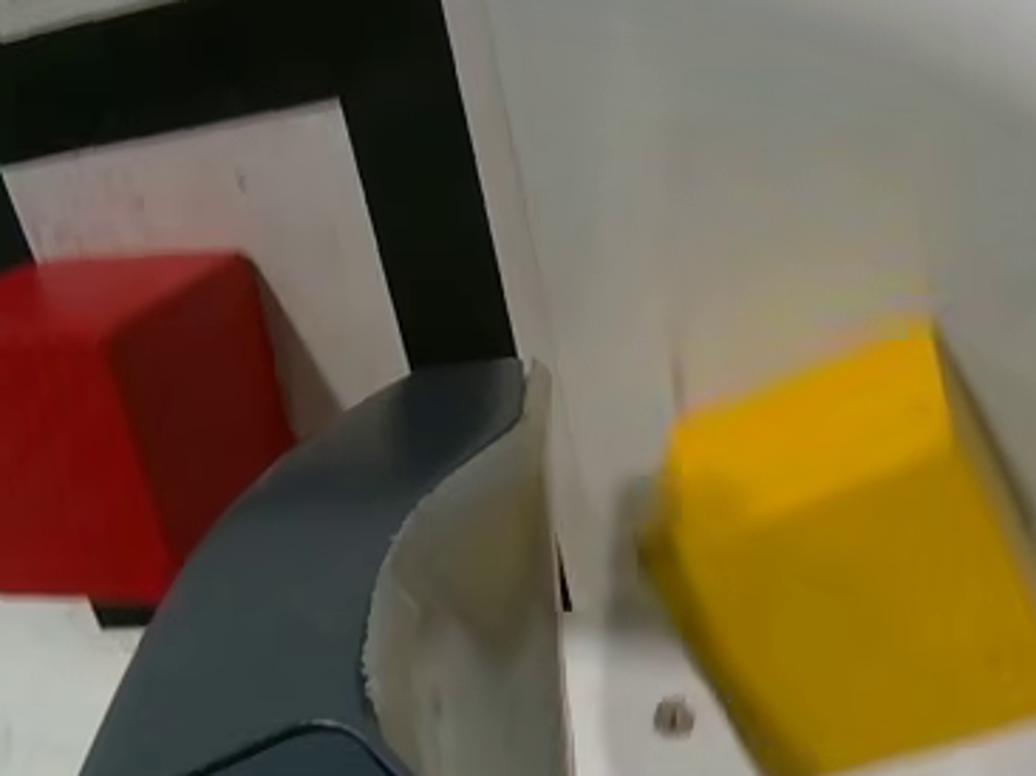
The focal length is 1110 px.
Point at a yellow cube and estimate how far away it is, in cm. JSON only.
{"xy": [864, 550], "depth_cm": 13.5}
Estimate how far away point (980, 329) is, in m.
0.152
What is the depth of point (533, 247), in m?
0.162
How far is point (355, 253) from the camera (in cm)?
16.9
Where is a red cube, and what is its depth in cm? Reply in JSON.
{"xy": [75, 423], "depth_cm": 14.6}
